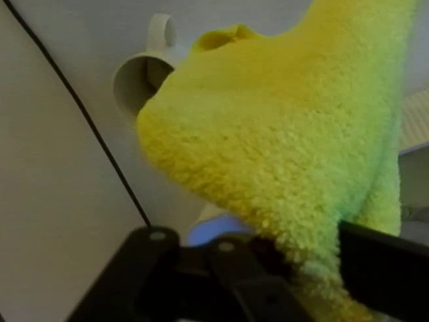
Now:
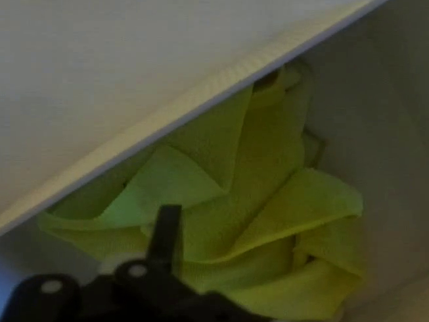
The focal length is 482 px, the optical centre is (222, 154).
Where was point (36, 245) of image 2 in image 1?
hidden
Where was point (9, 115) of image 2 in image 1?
hidden
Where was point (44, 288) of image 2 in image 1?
on the gripper
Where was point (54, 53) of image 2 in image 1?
hidden
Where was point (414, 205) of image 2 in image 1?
out of view
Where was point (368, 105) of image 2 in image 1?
out of view
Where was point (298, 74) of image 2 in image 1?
out of view
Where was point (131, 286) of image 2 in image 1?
on the gripper
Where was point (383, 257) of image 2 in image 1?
out of view
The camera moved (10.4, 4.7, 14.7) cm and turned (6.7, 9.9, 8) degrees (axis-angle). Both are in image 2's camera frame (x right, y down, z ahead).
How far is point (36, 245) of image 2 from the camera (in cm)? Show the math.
In image 1: hidden, so can't triangulate
Depth by eye ≈ 44.4 cm
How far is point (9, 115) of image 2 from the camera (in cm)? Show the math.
In image 1: hidden, so can't triangulate
Depth by eye ≈ 43.2 cm
